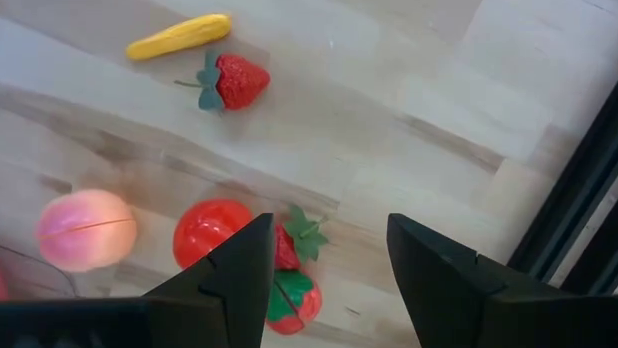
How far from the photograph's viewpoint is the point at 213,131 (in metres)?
0.22

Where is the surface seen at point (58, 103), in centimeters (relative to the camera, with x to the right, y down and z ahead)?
(-16.2, -4.5, 20.8)

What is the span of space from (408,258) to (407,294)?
0.036 ft

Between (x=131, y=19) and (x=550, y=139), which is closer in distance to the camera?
(x=131, y=19)

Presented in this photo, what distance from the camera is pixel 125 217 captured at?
206mm

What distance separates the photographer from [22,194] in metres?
0.22

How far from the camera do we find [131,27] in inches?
7.85

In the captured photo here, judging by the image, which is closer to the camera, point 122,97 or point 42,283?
point 122,97

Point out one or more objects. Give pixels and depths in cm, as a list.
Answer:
- red tomato (210,233): 19.9 cm
- strawberry (240,82): 18.5 cm

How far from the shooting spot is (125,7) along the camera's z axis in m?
0.20

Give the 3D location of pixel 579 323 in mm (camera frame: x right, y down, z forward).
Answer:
(37, 20, 44)

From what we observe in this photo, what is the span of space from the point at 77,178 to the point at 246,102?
0.13m

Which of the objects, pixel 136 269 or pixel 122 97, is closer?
pixel 122 97

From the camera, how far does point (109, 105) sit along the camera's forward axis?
21.1cm

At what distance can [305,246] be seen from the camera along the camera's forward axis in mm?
216

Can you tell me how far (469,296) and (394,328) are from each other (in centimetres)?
23.0

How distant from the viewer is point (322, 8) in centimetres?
20.3

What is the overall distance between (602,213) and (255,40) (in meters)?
0.29
